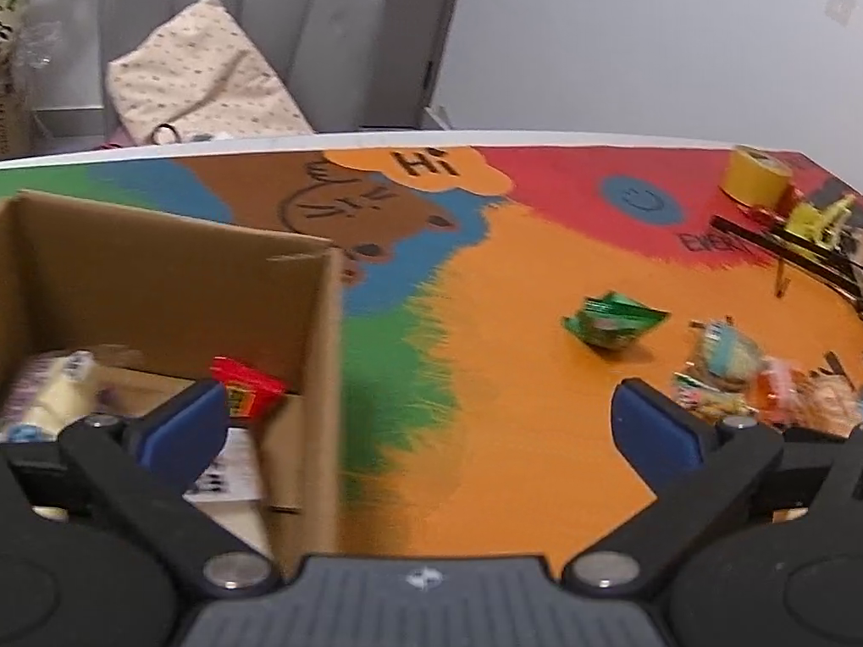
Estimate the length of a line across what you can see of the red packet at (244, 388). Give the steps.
Physical size ≈ 3.7 cm
Edges: (213, 358), (269, 411)
Size in the image = √((269 − 213)² + (411 − 358)²) = 77 px
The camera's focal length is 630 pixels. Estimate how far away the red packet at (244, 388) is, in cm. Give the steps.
Depth = focal length × physical size ÷ size in the image = 630 × 3.7 ÷ 77 = 30.3 cm
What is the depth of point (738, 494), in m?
0.073
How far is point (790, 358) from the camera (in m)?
0.441
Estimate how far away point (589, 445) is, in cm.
33.4
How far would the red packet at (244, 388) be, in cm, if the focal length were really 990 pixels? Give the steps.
Depth = focal length × physical size ÷ size in the image = 990 × 3.7 ÷ 77 = 47.6 cm
